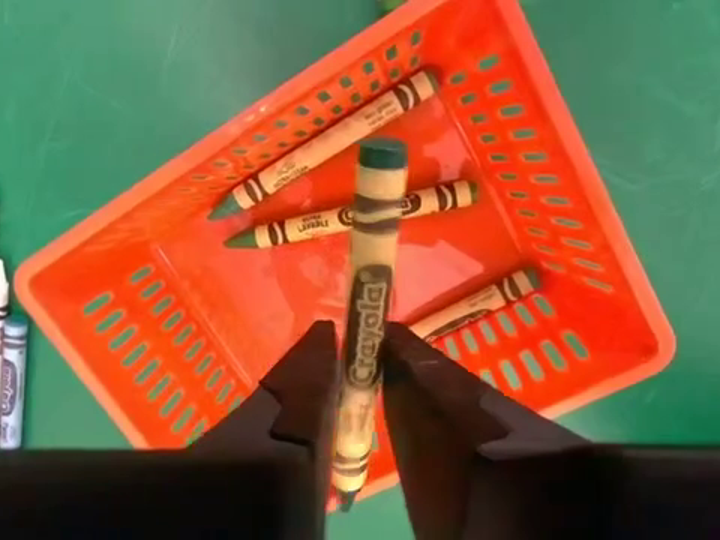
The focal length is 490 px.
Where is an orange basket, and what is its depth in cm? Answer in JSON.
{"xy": [594, 300], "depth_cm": 14.5}
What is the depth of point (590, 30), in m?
0.156
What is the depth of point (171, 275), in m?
0.192
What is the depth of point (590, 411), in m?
0.193
